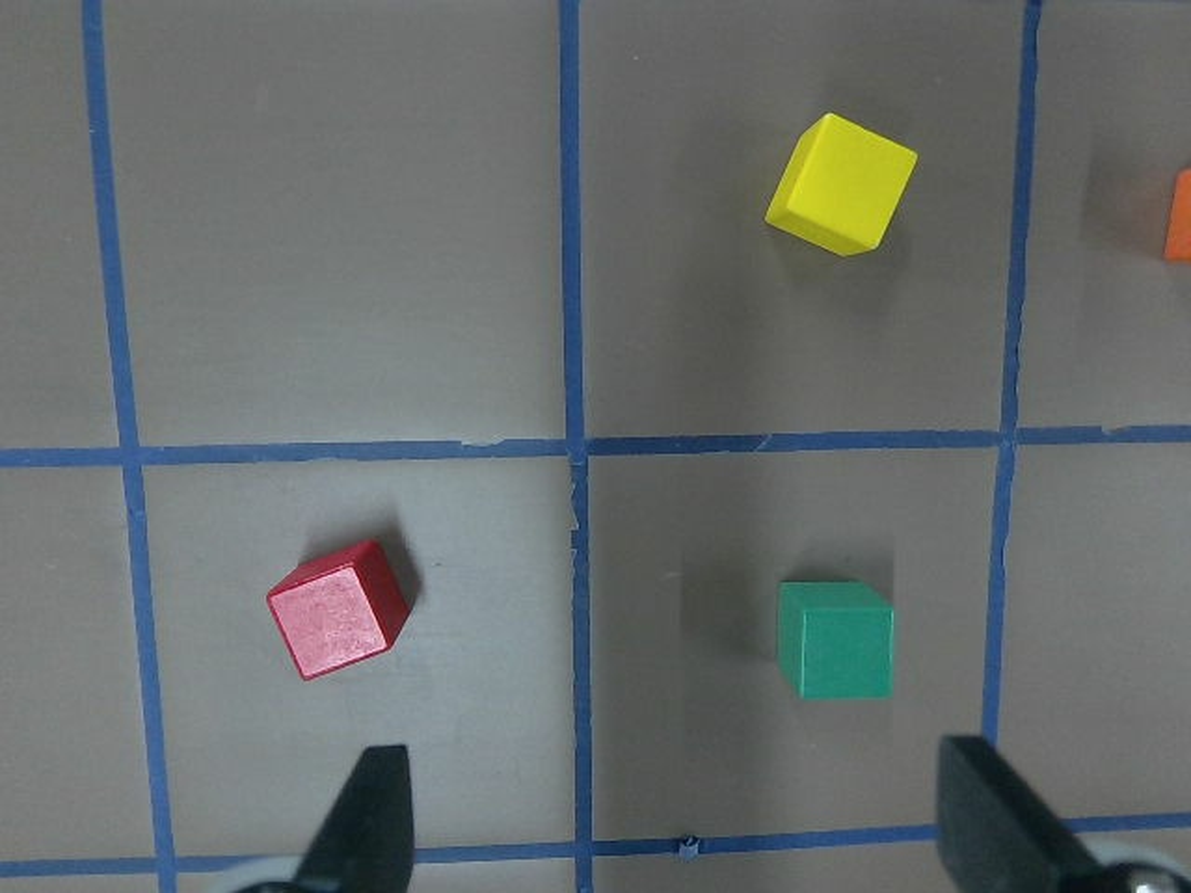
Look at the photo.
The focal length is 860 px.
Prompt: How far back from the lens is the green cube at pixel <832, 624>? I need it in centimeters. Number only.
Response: 42.1

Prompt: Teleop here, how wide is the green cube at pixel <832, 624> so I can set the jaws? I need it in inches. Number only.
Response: 2.3

